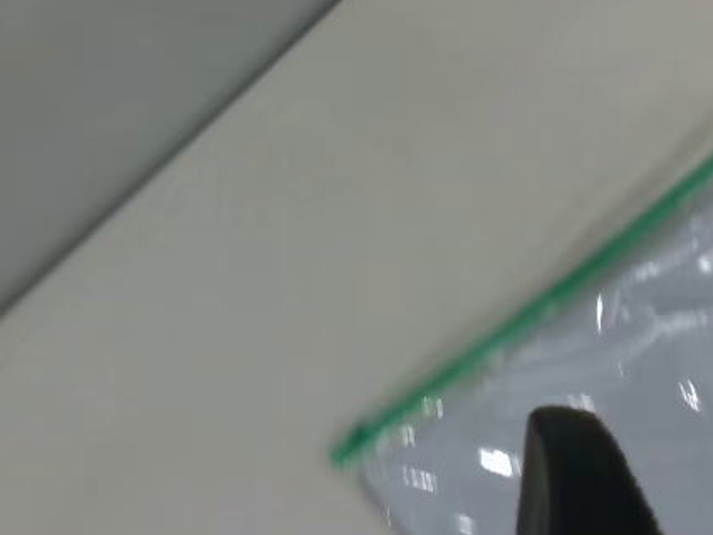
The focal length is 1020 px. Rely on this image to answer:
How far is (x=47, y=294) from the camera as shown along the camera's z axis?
1.917 feet

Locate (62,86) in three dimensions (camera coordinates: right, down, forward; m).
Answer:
(-0.139, -0.086, 0.480)

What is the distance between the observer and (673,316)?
0.54m

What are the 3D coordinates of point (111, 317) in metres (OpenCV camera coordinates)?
(-0.138, 0.029, 0.576)

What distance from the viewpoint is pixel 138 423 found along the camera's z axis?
55.5 centimetres

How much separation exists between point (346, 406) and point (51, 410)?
0.16m

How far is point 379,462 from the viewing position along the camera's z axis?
0.54 metres

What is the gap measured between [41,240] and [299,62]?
0.18 m

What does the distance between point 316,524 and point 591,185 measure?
0.23 meters

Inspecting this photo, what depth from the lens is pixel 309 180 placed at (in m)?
0.58

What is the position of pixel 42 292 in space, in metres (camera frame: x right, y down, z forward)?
(-0.180, 0.015, 0.585)

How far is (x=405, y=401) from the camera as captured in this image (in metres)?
0.55

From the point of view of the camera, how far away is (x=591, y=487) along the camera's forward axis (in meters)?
0.10

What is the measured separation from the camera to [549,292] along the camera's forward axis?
1.813ft

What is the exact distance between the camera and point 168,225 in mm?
589

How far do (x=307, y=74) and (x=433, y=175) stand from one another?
9.8 centimetres

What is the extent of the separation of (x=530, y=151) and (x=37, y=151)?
0.26m

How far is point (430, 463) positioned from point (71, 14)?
28.6cm
